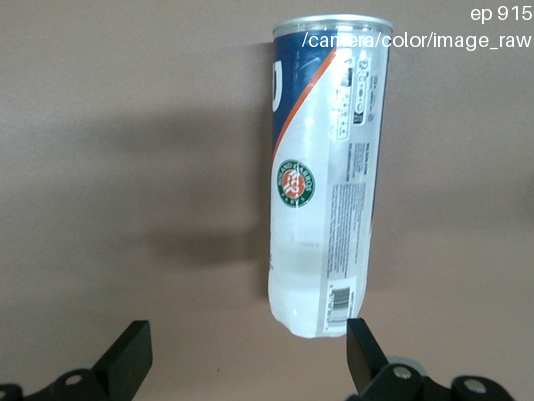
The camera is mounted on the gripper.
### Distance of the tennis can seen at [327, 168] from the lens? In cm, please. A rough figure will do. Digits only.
20

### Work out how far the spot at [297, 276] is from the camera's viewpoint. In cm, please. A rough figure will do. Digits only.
22

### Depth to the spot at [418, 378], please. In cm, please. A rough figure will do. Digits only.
10

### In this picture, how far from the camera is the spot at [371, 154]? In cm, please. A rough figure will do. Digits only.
21

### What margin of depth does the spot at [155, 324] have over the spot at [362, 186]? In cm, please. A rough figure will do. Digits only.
10

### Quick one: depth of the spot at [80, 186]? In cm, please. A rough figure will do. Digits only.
28

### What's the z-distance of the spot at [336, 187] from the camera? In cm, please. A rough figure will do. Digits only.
20

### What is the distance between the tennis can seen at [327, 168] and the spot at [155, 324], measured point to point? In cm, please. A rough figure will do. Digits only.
23

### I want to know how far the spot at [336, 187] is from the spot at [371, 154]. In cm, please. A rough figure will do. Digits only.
3

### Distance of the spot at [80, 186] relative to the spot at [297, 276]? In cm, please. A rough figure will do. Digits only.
19

